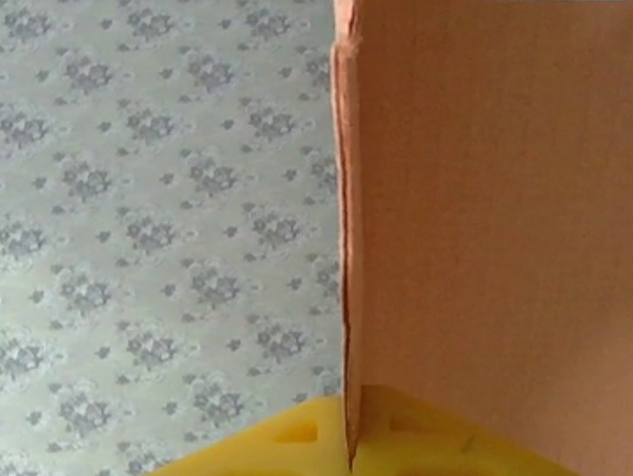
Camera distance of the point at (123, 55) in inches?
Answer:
28.9 in
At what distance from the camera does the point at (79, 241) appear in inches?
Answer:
28.0 in
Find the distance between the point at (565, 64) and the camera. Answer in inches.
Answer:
3.1 in
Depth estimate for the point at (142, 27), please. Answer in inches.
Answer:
29.1 in
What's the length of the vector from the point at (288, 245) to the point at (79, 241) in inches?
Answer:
8.4 in
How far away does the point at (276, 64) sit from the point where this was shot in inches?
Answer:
29.5 in
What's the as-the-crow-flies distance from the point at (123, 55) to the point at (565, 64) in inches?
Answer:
28.3 in
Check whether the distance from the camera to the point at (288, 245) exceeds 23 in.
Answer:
yes
